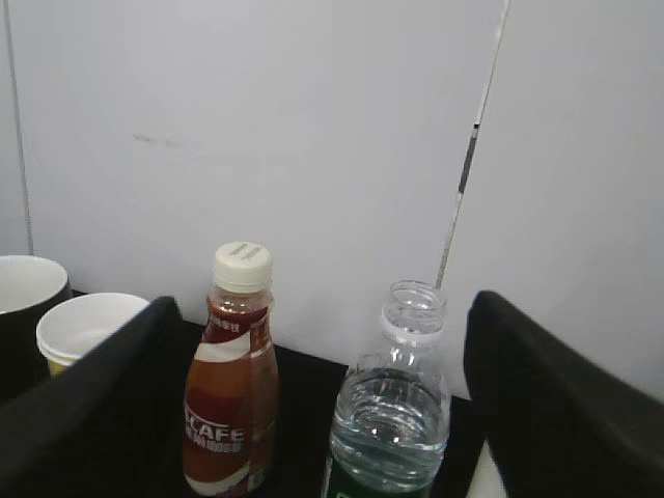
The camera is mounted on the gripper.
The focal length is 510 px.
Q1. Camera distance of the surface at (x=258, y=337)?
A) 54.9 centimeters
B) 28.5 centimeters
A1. B

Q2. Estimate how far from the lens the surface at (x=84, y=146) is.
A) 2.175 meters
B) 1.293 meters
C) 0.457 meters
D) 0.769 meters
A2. C

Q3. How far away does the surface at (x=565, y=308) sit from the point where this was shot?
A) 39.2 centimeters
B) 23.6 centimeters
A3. A

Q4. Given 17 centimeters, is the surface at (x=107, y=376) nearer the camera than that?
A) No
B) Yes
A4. B

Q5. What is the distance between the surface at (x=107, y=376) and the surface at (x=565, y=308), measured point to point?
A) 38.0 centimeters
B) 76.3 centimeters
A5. A

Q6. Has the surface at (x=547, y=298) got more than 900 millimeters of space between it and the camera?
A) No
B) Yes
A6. A

